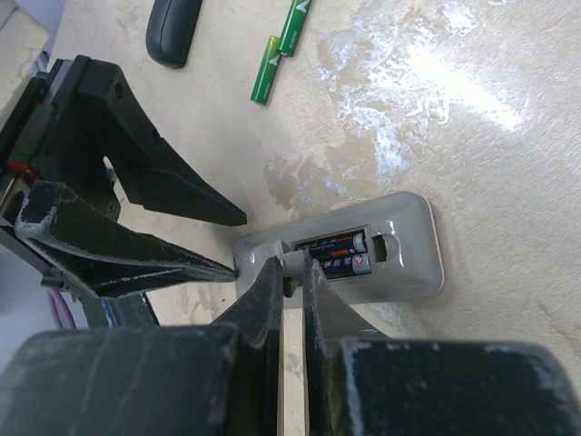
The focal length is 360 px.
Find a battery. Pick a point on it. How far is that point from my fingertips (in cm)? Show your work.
Where the fingertips would meet: pixel (294, 266), depth ≈ 14.9 cm
Battery: pixel (269, 65), depth ≈ 23.2 cm
Ahead = object depth - fingertip depth = 23.2 - 14.9 = 8.3 cm
Right of the fingertips ≈ -1.7 cm
Down from the fingertips ≈ -12.1 cm
Total distance = √(ahead² + right² + down²) = √(8.3² + (-1.7)² + (-12.1)²) = 14.8 cm
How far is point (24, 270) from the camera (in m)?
0.553
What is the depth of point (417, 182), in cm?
17.5
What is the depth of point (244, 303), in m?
0.095
